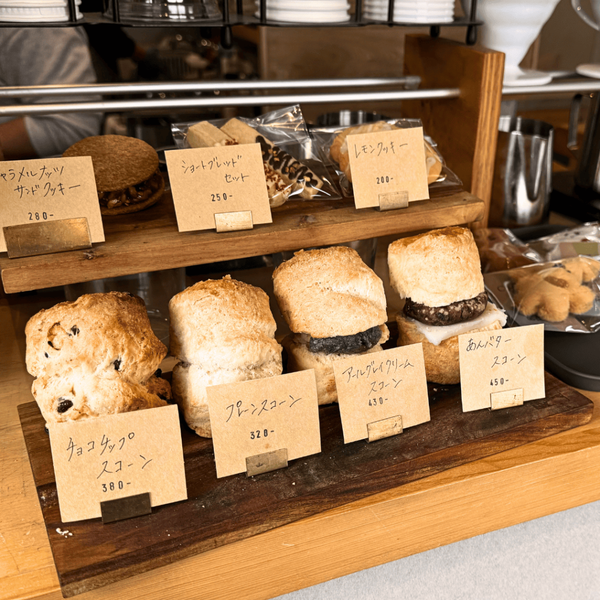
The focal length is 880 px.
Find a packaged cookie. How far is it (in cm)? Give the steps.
Location: (275, 149)
Edges: (173, 124), (340, 196)
Apparent size = √((340 − 173)² + (196 − 124)²) = 182 px
Physical size ≈ 12.6 cm
Distance = focal length × physical size ÷ apparent size = 880 × 12.6 ÷ 182 = 60.9 cm
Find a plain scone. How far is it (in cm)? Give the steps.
Location: (219, 343)
Edges: (189, 425), (242, 282)
Apparent size = √((242 − 189)² + (425 − 282)²) = 153 px
Physical size ≈ 9.2 cm
Distance = focal length × physical size ÷ apparent size = 880 × 9.2 ÷ 153 = 52.9 cm
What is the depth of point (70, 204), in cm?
52.3
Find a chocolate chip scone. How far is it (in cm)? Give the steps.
Location: (95, 357)
Edges: (26, 358), (166, 354)
Apparent size = √((166 − 26)² + (358 − 354)²) = 140 px
Physical size ≈ 8.0 cm
Distance = focal length × physical size ÷ apparent size = 880 × 8.0 ÷ 140 = 50.3 cm
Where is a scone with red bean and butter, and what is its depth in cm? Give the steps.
Location: (440, 296)
Edges: (433, 230), (450, 382)
Apparent size = √((450 − 433)² + (382 − 230)²) = 153 px
Physical size ≈ 10.1 cm
Distance = focal length × physical size ÷ apparent size = 880 × 10.1 ÷ 153 = 58.1 cm
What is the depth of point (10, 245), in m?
0.512
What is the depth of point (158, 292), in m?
0.665
